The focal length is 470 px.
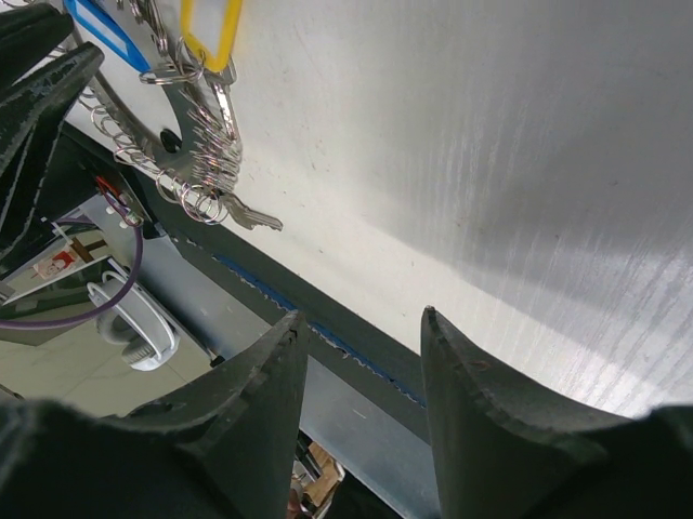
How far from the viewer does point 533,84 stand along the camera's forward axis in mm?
98

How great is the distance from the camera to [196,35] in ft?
0.565

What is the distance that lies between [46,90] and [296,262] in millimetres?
145

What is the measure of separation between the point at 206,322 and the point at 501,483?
0.638 metres

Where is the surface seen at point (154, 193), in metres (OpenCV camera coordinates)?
(-0.153, -0.053, 0.380)

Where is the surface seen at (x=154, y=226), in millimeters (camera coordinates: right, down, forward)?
(-179, -31, 443)

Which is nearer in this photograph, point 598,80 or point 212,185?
point 598,80

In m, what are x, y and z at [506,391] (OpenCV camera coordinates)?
(0.028, 0.023, 0.080)

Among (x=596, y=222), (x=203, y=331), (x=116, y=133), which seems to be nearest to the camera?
(x=596, y=222)

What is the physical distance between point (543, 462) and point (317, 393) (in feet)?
1.453

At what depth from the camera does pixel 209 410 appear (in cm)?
7.2

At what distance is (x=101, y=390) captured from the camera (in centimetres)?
284.8

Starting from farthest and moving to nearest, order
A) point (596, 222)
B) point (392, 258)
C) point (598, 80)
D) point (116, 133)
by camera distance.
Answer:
1. point (116, 133)
2. point (392, 258)
3. point (596, 222)
4. point (598, 80)

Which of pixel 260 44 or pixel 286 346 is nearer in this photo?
pixel 286 346

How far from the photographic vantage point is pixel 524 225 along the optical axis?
126 mm

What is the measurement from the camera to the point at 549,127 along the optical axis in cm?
10.2

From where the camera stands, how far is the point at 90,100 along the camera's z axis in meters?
0.340

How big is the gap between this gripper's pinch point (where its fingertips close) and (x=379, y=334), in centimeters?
10.5

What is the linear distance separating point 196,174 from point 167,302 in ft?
1.892

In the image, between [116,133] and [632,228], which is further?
[116,133]

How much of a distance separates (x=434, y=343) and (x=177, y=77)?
0.525 ft

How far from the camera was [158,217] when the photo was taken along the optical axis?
0.429 metres

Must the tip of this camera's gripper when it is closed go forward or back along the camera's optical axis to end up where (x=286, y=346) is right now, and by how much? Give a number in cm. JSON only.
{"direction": "back", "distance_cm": 4.2}

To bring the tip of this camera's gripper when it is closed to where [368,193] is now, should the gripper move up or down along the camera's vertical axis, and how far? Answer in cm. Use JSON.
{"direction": "up", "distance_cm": 4.3}

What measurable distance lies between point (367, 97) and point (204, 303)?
1.589ft

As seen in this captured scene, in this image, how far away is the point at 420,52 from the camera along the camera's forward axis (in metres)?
0.113

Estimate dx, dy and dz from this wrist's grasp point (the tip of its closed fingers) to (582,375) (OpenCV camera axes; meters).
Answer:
(0.073, 0.020, 0.003)
